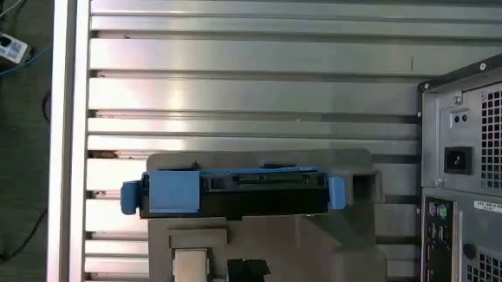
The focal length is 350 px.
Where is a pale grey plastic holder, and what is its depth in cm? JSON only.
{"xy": [342, 231], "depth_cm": 32.8}
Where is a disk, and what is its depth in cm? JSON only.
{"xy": [233, 193], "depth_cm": 18.3}
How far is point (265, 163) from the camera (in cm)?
32.5
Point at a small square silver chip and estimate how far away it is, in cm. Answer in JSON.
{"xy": [191, 266], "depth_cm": 31.7}
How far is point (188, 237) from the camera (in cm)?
32.0
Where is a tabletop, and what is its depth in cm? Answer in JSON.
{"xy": [251, 45], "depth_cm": 34.3}
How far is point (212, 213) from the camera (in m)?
0.182
